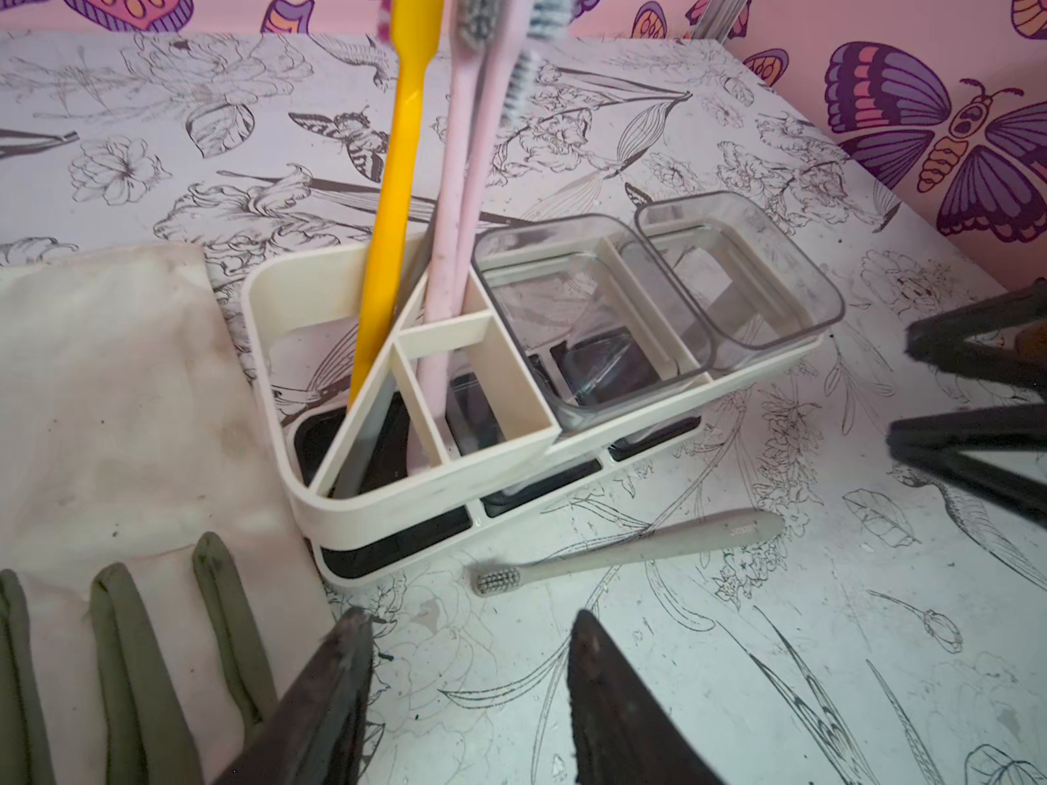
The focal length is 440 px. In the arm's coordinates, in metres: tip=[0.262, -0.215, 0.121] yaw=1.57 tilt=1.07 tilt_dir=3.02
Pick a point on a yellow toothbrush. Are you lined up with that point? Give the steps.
Yellow toothbrush: pixel (377, 284)
Where the gripper would land if lowered straight down: (416, 666)
Offset right in the image ≈ -0.031 m
Offset up in the image ≈ 0.091 m
Image right, in the arm's axes = (cos(yaw), sin(yaw)) = (cos(1.57), sin(1.57)) = (0.001, 1.000)
Image up, in the arm's axes = (-sin(yaw), cos(yaw)) = (-1.000, 0.001)
Move = offset right × image right + offset up × image up = -0.031 × (0.001, 1.000) + 0.091 × (-1.000, 0.001) = (-0.091, -0.031) m
Target = tip + move = (0.262, -0.215) + (-0.091, -0.031) = (0.171, -0.246) m
Length of the move = √((-0.091)² + (-0.031)²) = 0.096 m
Lined up (within 0.02 m)? 0.096 ≥ 0.02, so no
